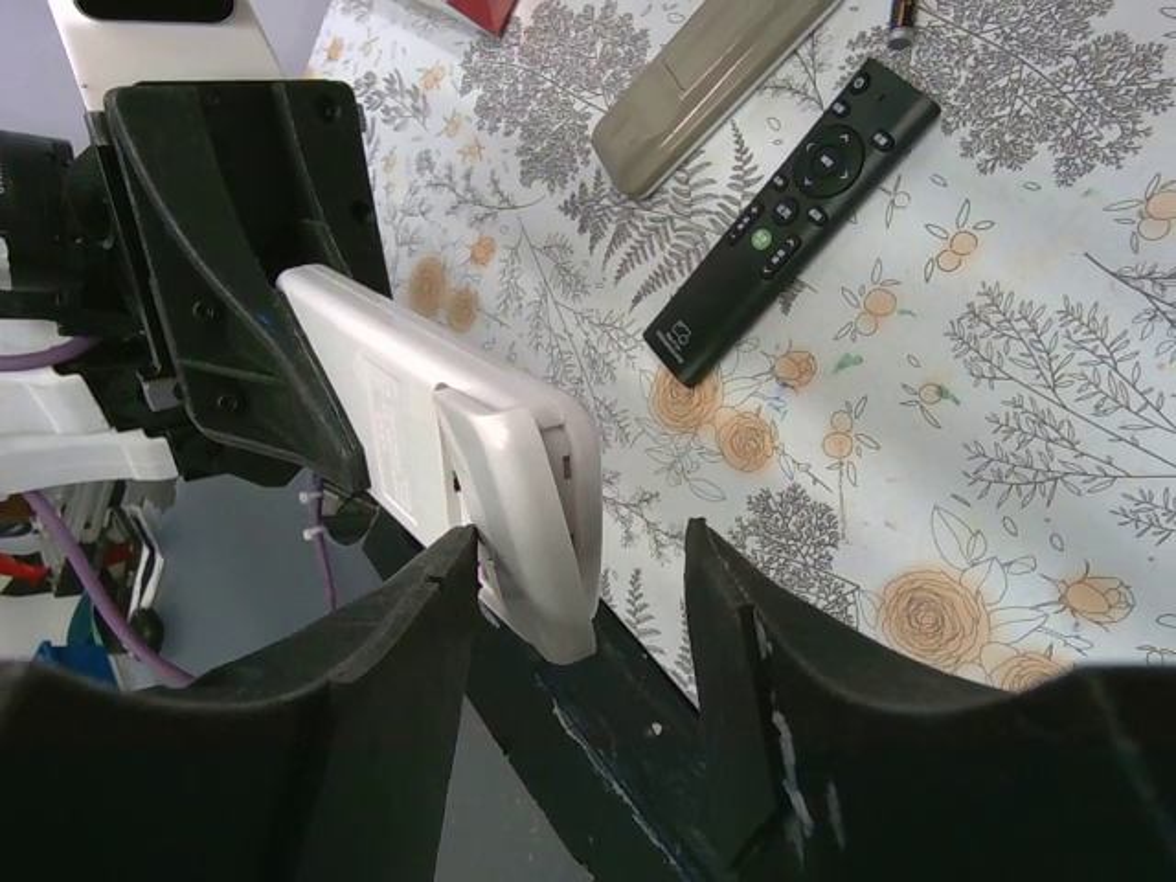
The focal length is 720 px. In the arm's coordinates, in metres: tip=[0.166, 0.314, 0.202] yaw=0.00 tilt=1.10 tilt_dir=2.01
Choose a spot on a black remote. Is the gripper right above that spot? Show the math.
Black remote: pixel (875, 120)
Spot straight below the gripper: (581, 541)
Gap right in the image: about 0.008 m
Gap up in the image: about 0.159 m
Image right, in the arm's axes = (cos(yaw), sin(yaw)) = (cos(0.00), sin(0.00)) = (1.000, 0.000)
Image up, in the arm's axes = (-sin(yaw), cos(yaw)) = (0.000, 1.000)
Move = gap right * image right + gap up * image up = 0.008 * (1.000, 0.000) + 0.159 * (0.000, 1.000) = (0.008, 0.159) m
Target = tip + move = (0.166, 0.314) + (0.008, 0.159) = (0.174, 0.473) m
Distance to move = sqrt(0.008^2 + 0.159^2) = 0.159 m
Lined up (within 0.02 m)? 0.159 >= 0.02, so no
